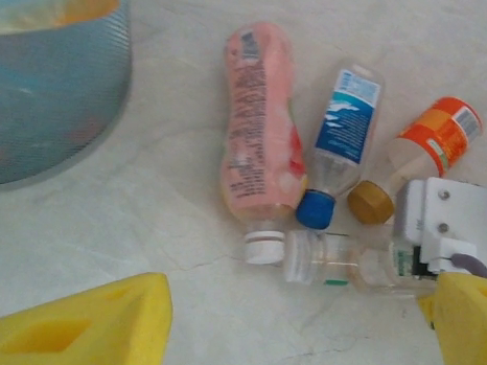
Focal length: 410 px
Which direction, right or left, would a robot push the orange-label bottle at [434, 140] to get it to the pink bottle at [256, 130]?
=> left
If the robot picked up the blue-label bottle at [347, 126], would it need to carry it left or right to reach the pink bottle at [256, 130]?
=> left
